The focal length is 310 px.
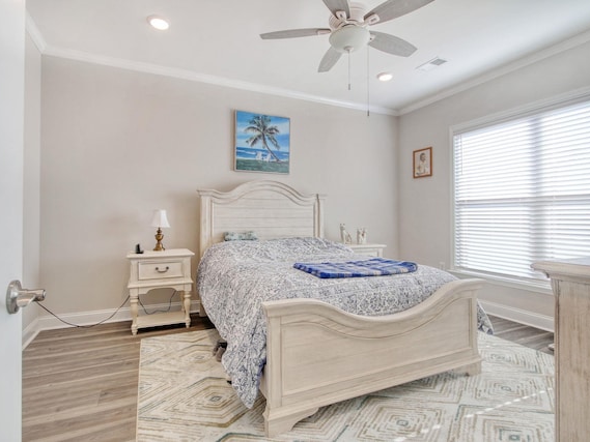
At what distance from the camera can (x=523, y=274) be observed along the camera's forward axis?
3281 mm

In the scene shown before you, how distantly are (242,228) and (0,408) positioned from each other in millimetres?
2987

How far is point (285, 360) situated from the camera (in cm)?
155

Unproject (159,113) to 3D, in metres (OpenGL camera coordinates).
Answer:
(-1.48, 1.17, -3.32)

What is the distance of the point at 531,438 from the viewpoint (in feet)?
5.07

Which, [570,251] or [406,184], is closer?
[570,251]

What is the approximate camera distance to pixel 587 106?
283cm

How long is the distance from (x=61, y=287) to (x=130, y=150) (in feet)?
4.93

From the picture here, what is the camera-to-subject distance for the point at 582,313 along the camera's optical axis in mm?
742

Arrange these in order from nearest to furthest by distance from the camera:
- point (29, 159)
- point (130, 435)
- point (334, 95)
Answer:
point (130, 435), point (29, 159), point (334, 95)

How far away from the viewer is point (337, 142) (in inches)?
172

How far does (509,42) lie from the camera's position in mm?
2923

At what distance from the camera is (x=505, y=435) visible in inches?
61.7

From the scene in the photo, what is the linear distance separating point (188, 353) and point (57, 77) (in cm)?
287

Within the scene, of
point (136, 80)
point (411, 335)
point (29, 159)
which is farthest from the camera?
point (136, 80)

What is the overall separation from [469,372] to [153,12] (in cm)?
353

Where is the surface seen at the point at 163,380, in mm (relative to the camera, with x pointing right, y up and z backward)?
(-873, -1058, -2024)

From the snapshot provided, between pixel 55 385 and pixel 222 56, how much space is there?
9.98ft

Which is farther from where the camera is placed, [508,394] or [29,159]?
[29,159]

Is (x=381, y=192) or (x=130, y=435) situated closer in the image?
(x=130, y=435)

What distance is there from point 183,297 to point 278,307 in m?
1.98

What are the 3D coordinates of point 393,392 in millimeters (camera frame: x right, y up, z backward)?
(609, -1068, -1934)

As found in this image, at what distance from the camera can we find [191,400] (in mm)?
1822
